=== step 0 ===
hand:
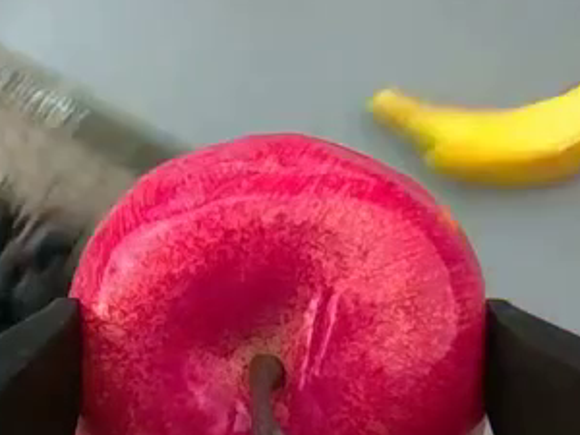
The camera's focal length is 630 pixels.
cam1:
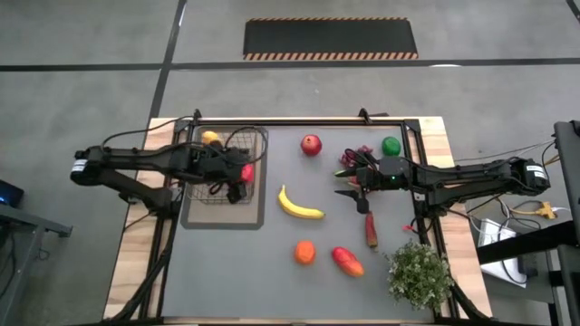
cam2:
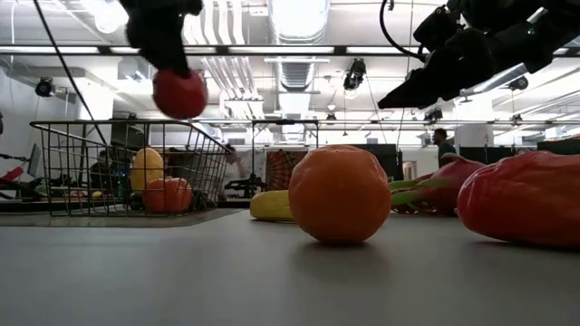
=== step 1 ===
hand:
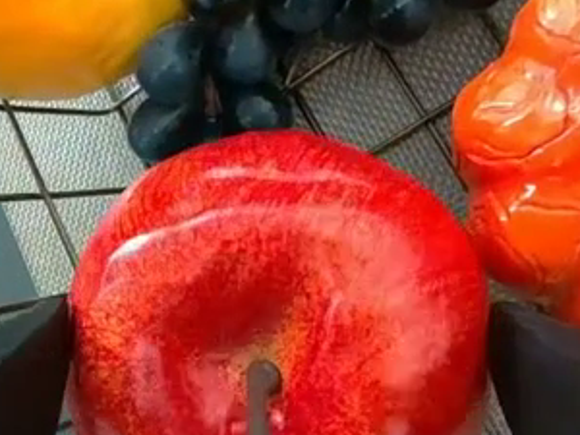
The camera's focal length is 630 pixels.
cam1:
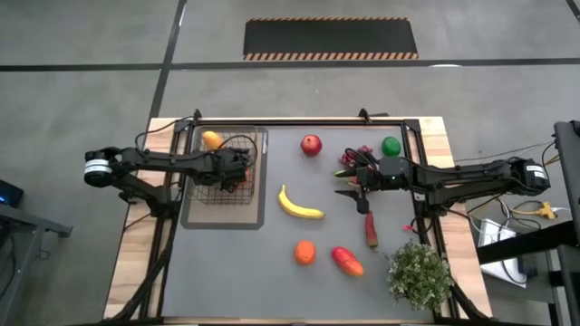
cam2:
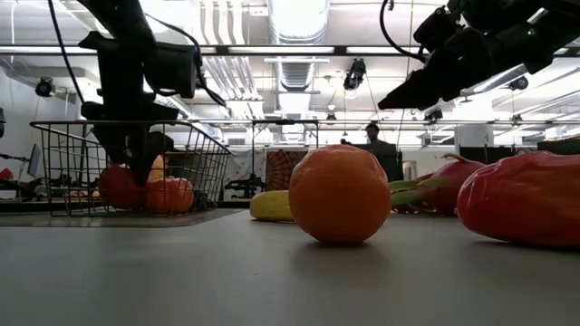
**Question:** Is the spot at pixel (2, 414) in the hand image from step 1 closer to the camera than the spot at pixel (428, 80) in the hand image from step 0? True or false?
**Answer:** true

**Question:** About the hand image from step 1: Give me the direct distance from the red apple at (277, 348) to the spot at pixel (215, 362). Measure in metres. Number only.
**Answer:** 0.010

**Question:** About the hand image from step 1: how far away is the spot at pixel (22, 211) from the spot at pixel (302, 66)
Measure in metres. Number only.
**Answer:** 0.105

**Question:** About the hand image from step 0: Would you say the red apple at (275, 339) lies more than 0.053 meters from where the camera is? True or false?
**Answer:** true

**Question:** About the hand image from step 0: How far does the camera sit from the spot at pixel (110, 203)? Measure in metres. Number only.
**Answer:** 0.334

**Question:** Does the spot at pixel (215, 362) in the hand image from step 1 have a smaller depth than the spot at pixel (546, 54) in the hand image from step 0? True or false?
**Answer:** true

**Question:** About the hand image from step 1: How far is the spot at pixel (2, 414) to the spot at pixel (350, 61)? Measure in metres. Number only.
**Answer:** 0.137

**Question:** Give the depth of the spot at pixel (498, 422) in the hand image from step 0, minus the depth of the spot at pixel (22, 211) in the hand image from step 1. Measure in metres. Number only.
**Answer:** -0.105

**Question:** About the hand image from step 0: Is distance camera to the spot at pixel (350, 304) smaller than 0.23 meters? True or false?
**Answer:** true

